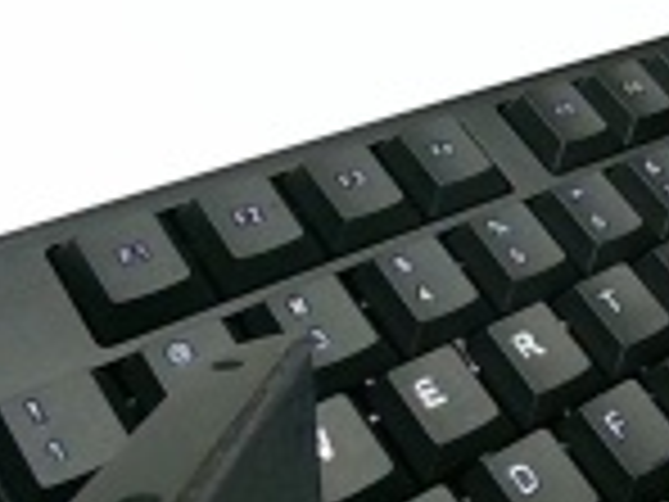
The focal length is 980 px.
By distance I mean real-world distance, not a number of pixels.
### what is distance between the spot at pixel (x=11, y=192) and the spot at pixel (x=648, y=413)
Approx. 0.116 m

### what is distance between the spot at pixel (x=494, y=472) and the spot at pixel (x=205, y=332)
Approx. 0.046 m

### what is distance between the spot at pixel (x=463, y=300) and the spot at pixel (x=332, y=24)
Approx. 0.097 m

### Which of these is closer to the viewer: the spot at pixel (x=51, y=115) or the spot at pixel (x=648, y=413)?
The spot at pixel (x=648, y=413)

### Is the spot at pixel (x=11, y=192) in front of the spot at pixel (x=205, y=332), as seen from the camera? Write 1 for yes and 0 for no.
0

